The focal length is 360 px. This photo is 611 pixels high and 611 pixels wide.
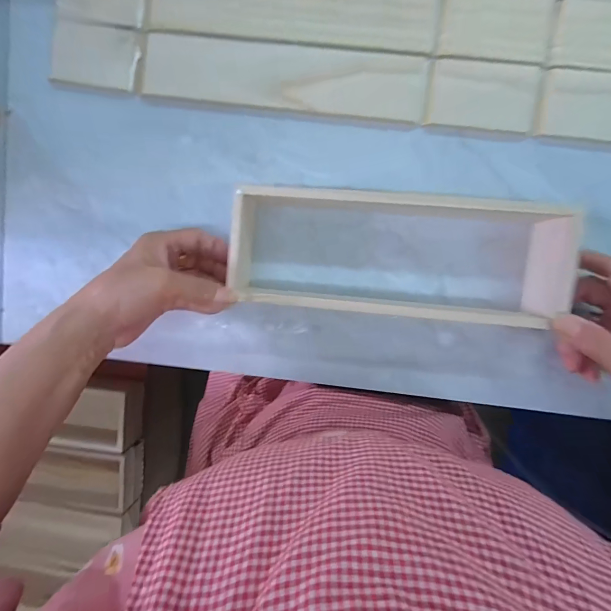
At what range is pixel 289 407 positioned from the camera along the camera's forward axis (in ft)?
1.259

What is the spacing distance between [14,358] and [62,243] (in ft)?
0.606

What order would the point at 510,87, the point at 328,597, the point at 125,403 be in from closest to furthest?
1. the point at 328,597
2. the point at 510,87
3. the point at 125,403

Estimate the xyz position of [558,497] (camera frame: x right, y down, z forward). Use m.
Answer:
(0.548, 0.417, 0.813)

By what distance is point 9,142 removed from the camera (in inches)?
14.57

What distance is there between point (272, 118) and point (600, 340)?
0.340 meters

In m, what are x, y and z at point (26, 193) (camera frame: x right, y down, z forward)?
(-0.301, -0.121, 0.377)

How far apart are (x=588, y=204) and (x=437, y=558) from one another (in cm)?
34.6

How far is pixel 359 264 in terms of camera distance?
14.36 inches

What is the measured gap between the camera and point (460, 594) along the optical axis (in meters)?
0.138

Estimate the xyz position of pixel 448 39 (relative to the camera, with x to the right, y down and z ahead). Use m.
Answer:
(0.130, -0.243, 0.331)

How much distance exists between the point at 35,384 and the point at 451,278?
0.354 m

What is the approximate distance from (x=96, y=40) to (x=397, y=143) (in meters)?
0.313

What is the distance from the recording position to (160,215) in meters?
0.363

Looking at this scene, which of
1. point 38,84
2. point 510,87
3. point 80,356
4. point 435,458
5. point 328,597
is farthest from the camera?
point 38,84

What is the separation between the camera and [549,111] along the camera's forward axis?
0.331 m

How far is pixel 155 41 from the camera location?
344 millimetres

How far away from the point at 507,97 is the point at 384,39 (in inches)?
4.93

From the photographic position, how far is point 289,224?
359 mm

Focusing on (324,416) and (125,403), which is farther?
(125,403)

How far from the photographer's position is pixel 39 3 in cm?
36.4

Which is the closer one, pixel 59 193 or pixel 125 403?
pixel 59 193
